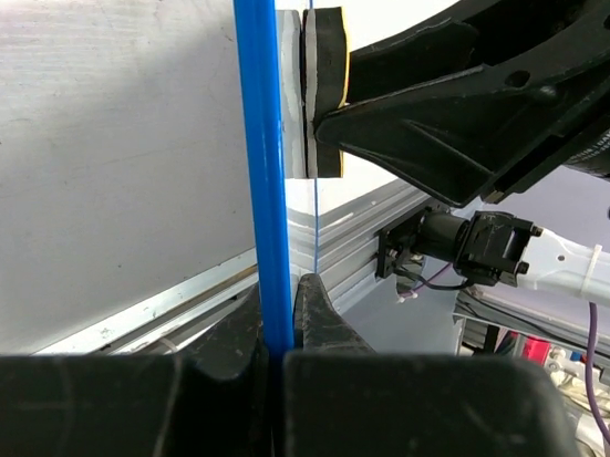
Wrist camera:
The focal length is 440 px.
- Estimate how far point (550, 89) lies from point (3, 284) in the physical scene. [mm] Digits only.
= 257
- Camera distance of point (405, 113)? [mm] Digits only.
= 172
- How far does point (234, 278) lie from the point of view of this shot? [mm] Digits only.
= 351
